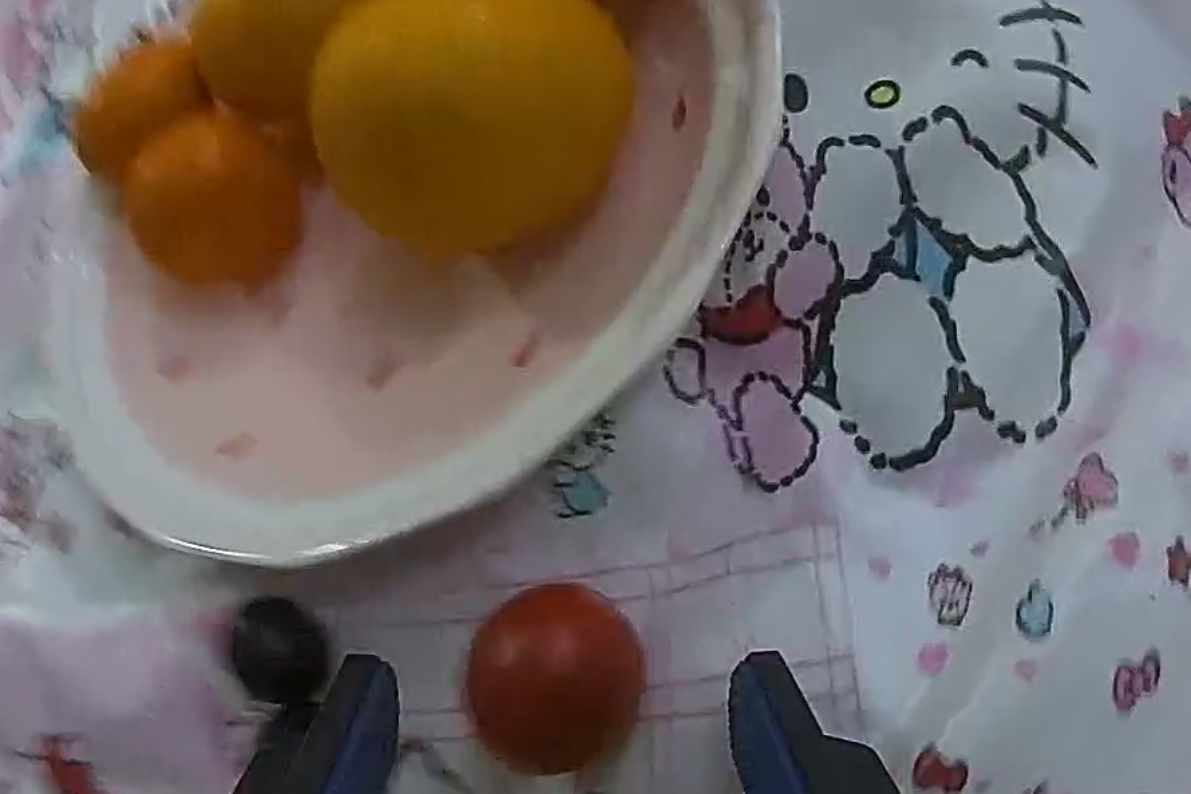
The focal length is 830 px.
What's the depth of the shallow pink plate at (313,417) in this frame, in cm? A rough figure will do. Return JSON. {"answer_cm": 18}
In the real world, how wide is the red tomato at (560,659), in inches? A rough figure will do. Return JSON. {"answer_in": 1}
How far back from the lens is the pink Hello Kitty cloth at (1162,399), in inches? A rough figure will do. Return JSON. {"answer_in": 4}
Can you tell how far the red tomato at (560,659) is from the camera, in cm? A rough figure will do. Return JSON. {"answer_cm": 13}
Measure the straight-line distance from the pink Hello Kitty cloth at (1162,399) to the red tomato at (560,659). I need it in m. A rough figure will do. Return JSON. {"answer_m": 0.11}
